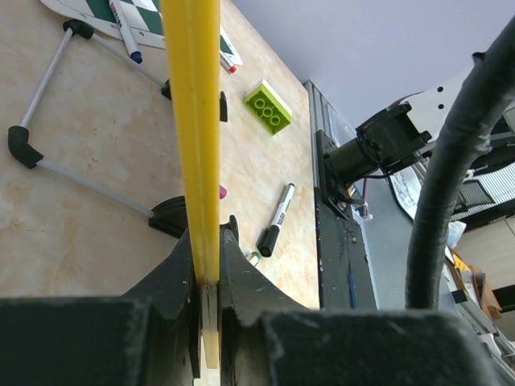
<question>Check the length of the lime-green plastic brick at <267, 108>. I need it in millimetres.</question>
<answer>Around 69mm</answer>
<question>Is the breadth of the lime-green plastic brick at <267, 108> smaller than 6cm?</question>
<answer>Yep</answer>
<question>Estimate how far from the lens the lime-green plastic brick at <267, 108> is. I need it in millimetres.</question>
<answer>Around 473mm</answer>
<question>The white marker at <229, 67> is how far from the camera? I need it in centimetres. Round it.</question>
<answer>Around 48cm</answer>
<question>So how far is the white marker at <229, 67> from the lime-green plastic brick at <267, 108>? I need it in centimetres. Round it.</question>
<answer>Around 8cm</answer>
